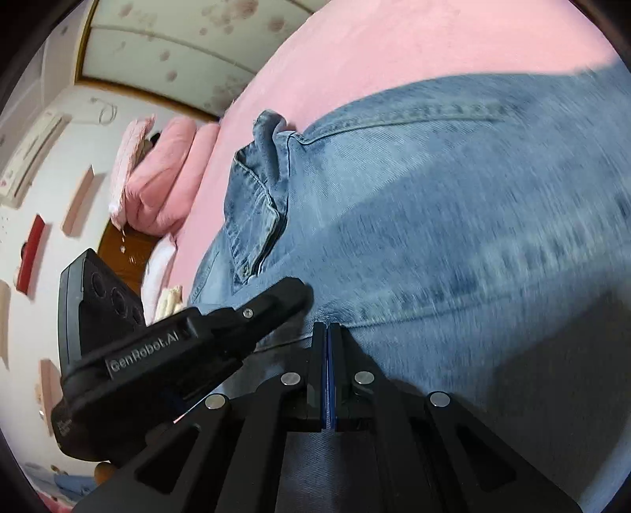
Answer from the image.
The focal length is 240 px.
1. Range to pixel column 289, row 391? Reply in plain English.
In camera coordinates, pixel column 289, row 391 has a depth of 73 mm.
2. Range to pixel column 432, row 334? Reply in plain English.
In camera coordinates, pixel column 432, row 334 has a depth of 92 mm.
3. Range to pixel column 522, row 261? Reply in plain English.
In camera coordinates, pixel column 522, row 261 has a depth of 68 mm.
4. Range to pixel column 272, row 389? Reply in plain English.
In camera coordinates, pixel column 272, row 389 has a depth of 73 mm.
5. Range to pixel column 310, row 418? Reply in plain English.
In camera coordinates, pixel column 310, row 418 has a depth of 65 mm.
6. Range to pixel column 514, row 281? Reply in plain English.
In camera coordinates, pixel column 514, row 281 has a depth of 70 mm.
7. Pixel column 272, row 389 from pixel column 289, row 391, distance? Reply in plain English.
The Euclidean distance from pixel column 272, row 389 to pixel column 289, row 391 measures 6 mm.
